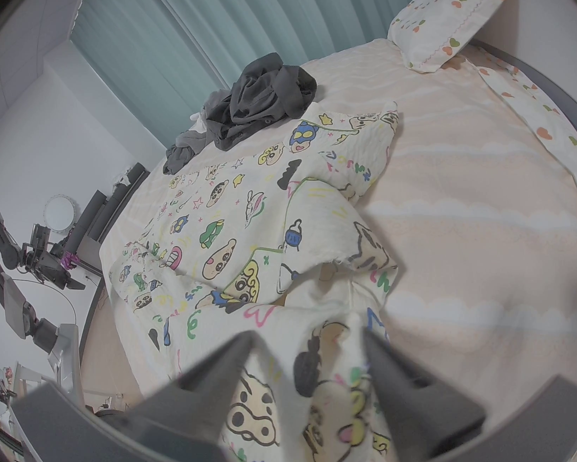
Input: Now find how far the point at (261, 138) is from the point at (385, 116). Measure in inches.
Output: About 9.6 inches
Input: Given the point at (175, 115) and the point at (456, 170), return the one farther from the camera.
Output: The point at (175, 115)
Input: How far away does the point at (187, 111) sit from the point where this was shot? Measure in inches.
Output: About 66.2 inches
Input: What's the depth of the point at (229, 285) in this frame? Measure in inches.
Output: About 6.2 inches
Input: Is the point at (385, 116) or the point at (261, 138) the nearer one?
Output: The point at (385, 116)
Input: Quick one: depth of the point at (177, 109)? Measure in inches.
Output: About 65.9 inches
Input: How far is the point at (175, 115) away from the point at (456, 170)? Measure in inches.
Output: About 101.0 inches
